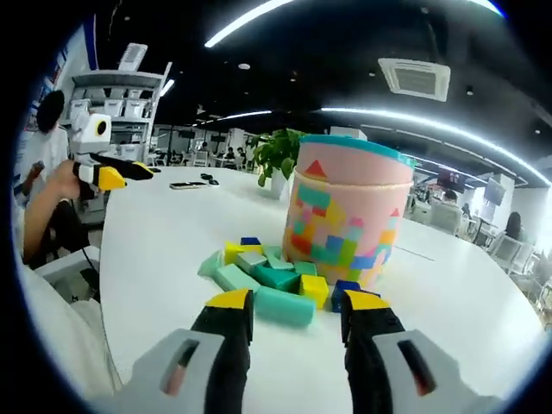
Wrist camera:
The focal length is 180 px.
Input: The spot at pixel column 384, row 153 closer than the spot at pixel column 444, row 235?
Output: yes
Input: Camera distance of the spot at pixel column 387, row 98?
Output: 103.1 in
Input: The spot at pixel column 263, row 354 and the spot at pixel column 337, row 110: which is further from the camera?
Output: the spot at pixel column 337, row 110
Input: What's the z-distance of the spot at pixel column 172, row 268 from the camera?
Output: 7.8 in
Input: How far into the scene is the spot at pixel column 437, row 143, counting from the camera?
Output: 149.7 in
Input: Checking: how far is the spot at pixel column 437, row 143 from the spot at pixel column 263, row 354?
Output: 241.6 in
